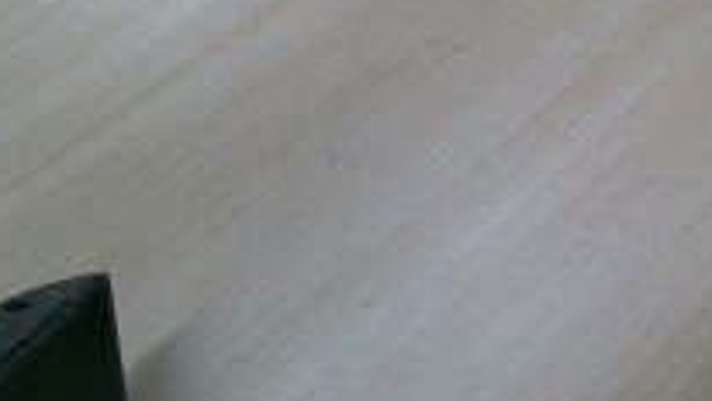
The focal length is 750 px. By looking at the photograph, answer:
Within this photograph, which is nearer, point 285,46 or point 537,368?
point 537,368

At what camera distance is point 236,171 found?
129mm

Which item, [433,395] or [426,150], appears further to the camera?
[426,150]

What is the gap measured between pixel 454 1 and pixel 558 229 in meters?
0.051

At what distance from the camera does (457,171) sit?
12.6 centimetres

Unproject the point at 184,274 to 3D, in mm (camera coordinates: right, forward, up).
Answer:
(-27, 120, -12)

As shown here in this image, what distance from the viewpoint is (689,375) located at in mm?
105

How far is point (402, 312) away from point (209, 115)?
5.0cm

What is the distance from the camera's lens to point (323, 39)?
0.462 feet

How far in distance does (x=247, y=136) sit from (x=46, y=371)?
0.065m

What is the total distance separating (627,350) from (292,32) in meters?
0.082

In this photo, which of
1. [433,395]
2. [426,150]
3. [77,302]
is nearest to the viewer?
[77,302]

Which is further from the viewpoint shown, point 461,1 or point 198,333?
point 461,1

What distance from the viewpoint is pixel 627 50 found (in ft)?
0.447

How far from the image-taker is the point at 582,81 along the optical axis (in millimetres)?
134

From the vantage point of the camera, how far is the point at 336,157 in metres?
0.129

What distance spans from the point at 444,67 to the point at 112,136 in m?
0.059

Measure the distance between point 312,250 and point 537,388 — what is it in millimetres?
41

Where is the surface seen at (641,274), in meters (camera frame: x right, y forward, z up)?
(0.045, 0.114, -0.012)

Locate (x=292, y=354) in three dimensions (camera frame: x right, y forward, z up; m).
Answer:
(-0.009, 0.112, -0.023)

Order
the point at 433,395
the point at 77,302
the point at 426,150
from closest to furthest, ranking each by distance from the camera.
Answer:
the point at 77,302
the point at 433,395
the point at 426,150

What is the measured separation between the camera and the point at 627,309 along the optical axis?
11.1 centimetres

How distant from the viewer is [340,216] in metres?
0.124
